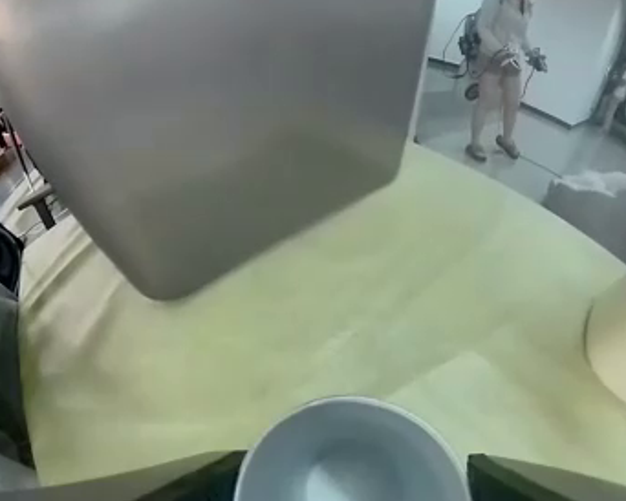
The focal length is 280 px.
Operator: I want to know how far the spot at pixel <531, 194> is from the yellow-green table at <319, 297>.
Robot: 253.7 cm
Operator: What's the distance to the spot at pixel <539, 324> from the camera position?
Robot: 19.4 cm
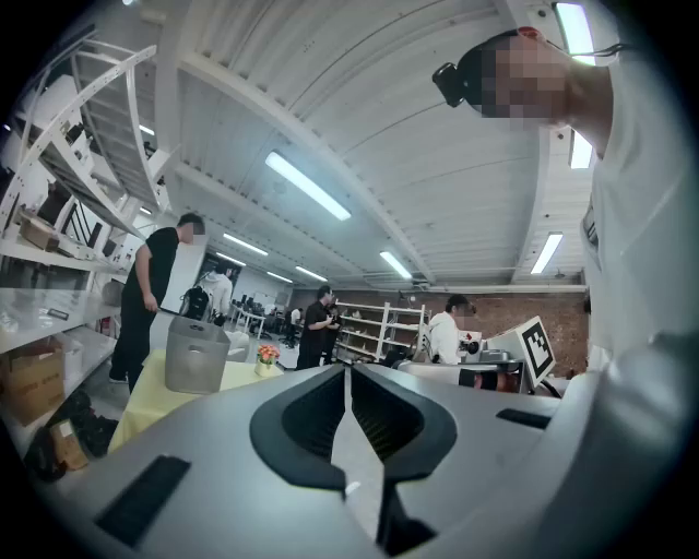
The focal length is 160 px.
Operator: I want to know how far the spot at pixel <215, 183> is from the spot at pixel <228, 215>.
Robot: 135.9 cm
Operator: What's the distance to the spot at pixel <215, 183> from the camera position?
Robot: 224.1 cm
